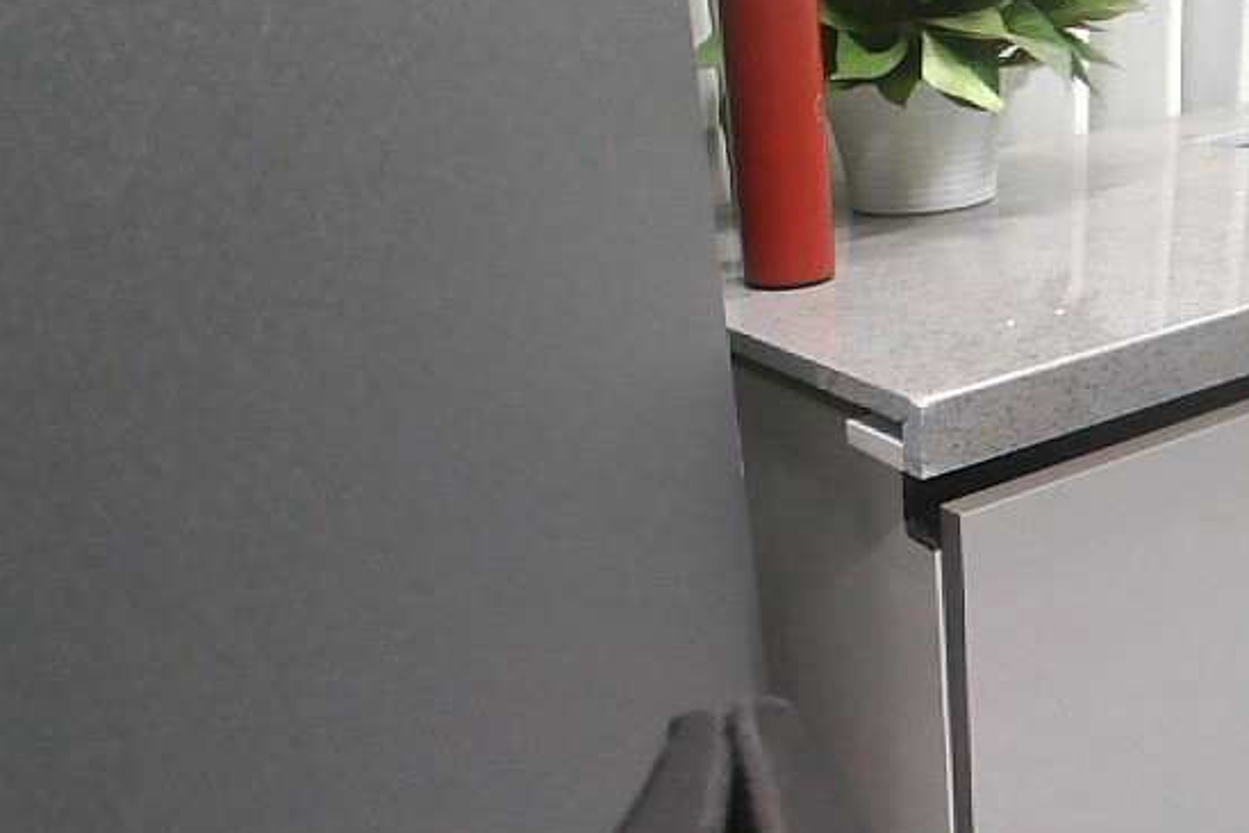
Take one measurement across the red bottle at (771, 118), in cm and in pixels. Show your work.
True span ≈ 6.6 cm
Edges: (730, 122), (823, 115)
Apparent span = √((823 − 730)² + (122 − 115)²) = 93 px
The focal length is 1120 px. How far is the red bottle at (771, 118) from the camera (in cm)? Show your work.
Distance = focal length × true span / apparent span = 1120 × 6.6 / 93 = 79.5 cm
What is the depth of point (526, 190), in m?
0.451
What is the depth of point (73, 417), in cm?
36.5
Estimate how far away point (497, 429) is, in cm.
46.7
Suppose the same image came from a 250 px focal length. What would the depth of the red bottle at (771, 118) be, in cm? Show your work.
Distance = focal length × true span / apparent span = 250 × 6.6 / 93 = 17.7 cm
